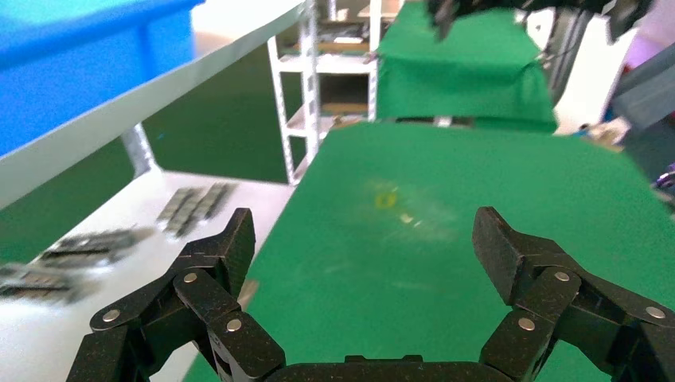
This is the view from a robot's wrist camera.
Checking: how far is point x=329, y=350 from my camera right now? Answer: Depth: 38.2 centimetres.
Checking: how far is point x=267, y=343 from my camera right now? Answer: Depth: 8.2 centimetres.
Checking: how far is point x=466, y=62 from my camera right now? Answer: Depth: 126.7 centimetres.
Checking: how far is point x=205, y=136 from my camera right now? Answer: Depth: 255.2 centimetres.
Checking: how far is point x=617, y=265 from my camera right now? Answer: Depth: 46.7 centimetres.
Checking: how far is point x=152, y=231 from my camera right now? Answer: Depth: 70.5 centimetres.
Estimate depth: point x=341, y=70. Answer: 160.9 centimetres from the camera.
